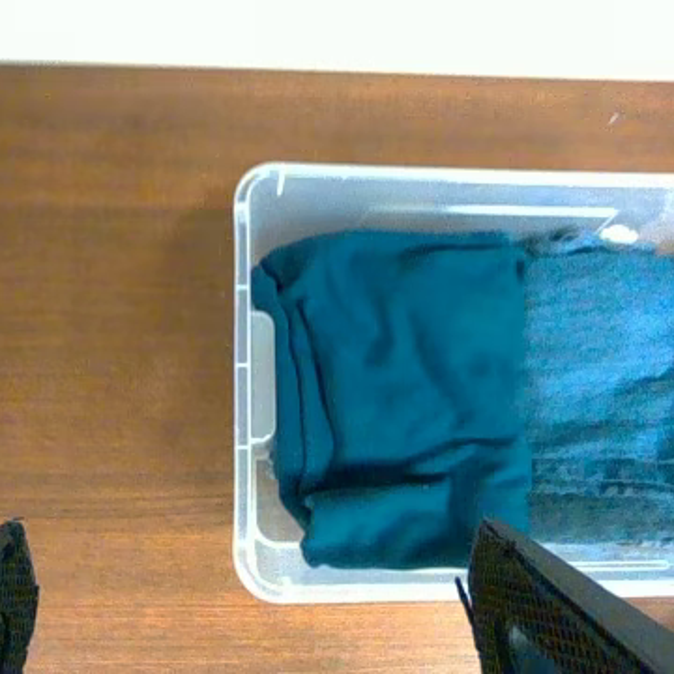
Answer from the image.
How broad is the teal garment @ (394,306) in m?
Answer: Something like 0.172 metres.
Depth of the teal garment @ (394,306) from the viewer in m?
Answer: Roughly 0.433 metres from the viewpoint.
